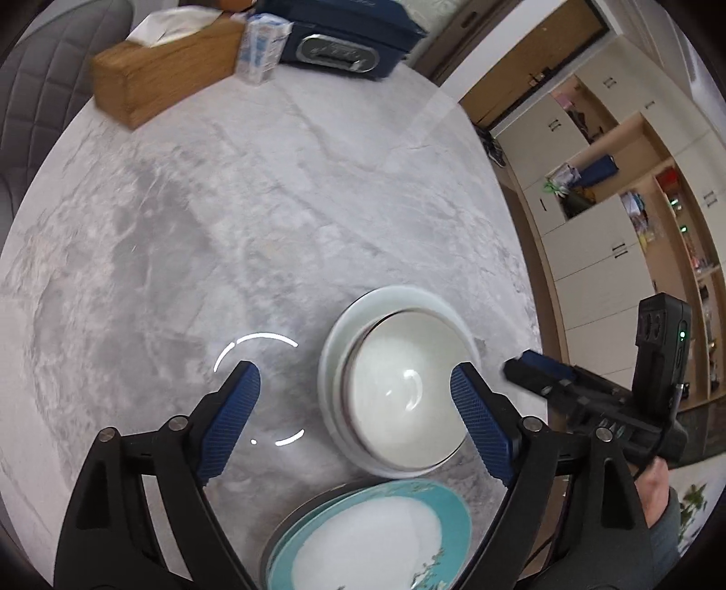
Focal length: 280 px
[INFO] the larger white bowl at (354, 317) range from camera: 20 cm
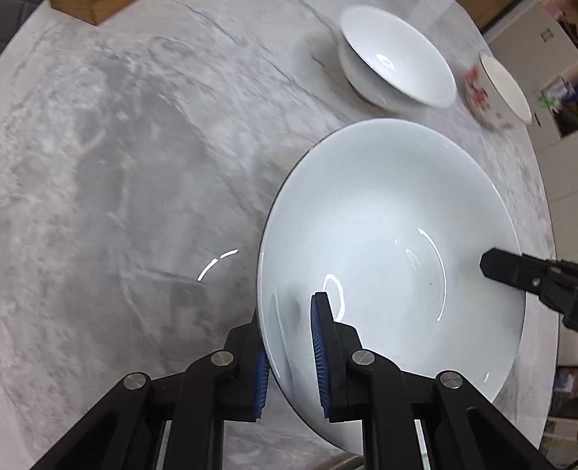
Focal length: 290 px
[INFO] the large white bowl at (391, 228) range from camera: 16 cm
